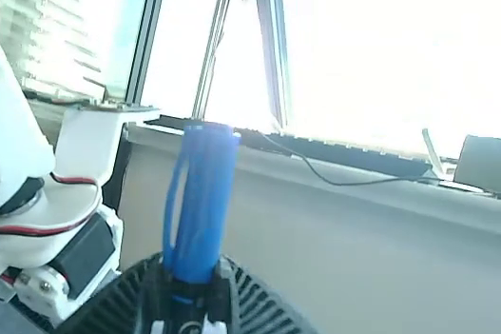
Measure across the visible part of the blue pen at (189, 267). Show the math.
Physical span: about 1.5 cm
Edges: (162, 263), (213, 272)
Span in pixels = sqrt((213 - 162)^2 + (272 - 263)^2) = 52 px
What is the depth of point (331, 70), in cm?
75.5
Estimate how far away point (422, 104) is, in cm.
66.3
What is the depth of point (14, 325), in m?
0.518
